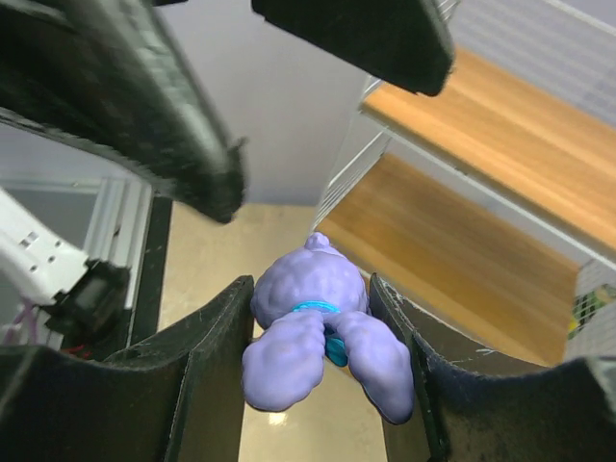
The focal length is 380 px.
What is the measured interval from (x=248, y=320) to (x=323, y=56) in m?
0.529

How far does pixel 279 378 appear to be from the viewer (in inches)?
2.80

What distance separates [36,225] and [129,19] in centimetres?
42.0

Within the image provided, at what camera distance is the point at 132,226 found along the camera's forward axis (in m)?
0.655

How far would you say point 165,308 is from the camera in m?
0.585

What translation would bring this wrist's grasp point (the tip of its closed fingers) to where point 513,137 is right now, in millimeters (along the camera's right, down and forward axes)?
(165, -100, 161)

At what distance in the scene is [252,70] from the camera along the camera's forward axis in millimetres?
561

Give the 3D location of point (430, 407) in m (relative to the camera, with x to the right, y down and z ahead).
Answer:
(0.021, 0.031, 0.068)

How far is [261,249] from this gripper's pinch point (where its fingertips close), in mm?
549

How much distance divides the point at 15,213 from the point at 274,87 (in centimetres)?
38.3

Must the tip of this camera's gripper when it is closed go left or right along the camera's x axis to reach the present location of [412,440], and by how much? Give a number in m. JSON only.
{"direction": "right", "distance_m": 0.022}

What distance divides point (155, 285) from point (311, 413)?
31.4cm

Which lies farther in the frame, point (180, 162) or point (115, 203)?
point (115, 203)

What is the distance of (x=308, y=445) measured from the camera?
0.517m

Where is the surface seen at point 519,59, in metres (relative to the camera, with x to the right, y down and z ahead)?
(0.207, -0.181, 0.381)

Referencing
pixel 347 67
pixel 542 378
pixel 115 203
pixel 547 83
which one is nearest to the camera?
pixel 542 378

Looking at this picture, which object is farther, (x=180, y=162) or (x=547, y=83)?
(x=547, y=83)

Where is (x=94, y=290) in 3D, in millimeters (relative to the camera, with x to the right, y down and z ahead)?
(-253, 61, 430)

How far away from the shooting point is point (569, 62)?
1.182ft

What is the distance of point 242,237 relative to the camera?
0.697 metres

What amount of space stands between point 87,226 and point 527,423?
2.359 feet

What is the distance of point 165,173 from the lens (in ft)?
0.215

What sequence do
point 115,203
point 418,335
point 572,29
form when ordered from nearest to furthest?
point 418,335, point 572,29, point 115,203

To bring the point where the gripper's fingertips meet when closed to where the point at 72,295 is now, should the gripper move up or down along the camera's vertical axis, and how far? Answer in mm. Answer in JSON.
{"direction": "down", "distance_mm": 46}

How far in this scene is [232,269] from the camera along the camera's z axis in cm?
65.3

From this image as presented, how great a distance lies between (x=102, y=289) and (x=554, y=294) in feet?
1.732

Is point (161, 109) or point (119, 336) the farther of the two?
point (119, 336)
